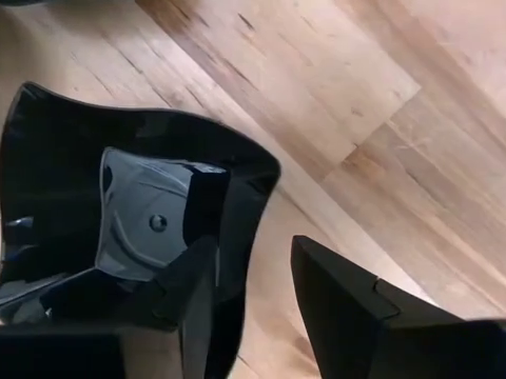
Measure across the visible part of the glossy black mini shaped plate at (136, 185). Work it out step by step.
Physical size ~ 10.2 cm
Opposite edges: (0, 198), (249, 257)
Apparent size = sqrt((249 - 0)**2 + (257 - 198)**2) = 256 px
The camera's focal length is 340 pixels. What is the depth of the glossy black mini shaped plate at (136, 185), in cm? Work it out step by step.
Depth = focal length * physical size / apparent size = 340 * 10.2 / 256 = 13.5 cm
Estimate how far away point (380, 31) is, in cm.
10.6
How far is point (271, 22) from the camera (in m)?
0.113
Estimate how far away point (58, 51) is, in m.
0.135
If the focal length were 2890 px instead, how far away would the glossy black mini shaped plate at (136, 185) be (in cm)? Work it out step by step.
Depth = focal length * physical size / apparent size = 2890 * 10.2 / 256 = 115.1 cm
